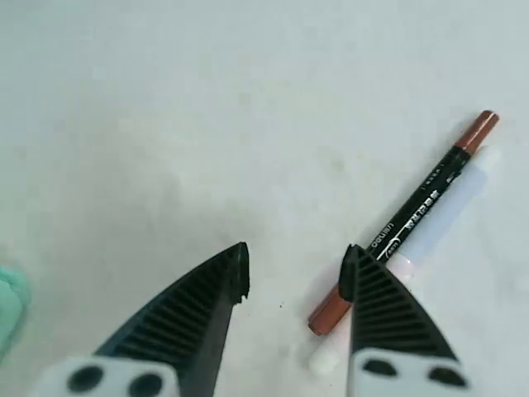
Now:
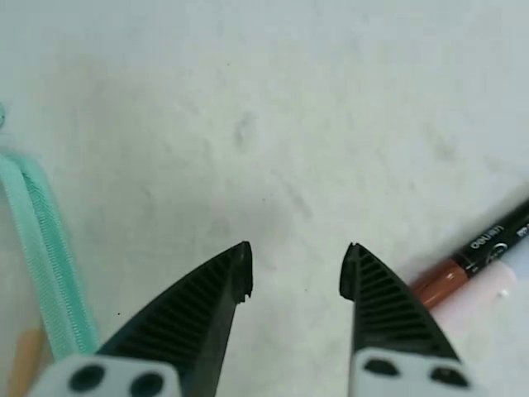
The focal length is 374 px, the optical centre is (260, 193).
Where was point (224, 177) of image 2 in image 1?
[164, 232]
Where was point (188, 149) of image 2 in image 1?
[131, 215]
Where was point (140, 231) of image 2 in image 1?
[105, 294]
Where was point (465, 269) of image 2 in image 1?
hidden
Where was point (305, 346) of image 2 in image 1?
[260, 362]
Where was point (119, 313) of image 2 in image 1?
hidden
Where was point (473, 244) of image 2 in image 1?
[374, 243]
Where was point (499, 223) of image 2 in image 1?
[392, 220]
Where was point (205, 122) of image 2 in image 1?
[140, 190]
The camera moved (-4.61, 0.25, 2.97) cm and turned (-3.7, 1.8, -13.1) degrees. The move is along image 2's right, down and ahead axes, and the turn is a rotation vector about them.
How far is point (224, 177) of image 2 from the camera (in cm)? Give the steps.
In image 1: (164, 232)
Lens distortion: small
With the camera's turn undone = (164, 232) rotated by (3.7, -1.8, 13.1) degrees = (148, 184)
Disparity in x = 148 - 224 = -76 px
Pixels from centre = 148 - 260 = -112 px
Depth = (focal length × move right - pixels from centre × move ahead) / disparity = (374 × (-4.61) - (-112) × 2.97) / (-76) = (-1724.14 - (-332.64)) / (-76) = -1391.5 / (-76) = 18.3 cm
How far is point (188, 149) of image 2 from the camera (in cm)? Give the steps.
In image 1: (131, 215)
Lens distortion: small
With the camera's turn undone = (131, 215) rotated by (3.7, -1.8, 13.1) degrees = (119, 160)
Disparity in x = 119 - 188 = -69 px
Pixels from centre = 119 - 260 = -141 px
Depth = (focal length × move right - pixels from centre × move ahead) / disparity = (374 × (-4.61) - (-141) × 2.97) / (-69) = (-1724.14 - (-418.77)) / (-69) = -1305.37 / (-69) = 18.9 cm
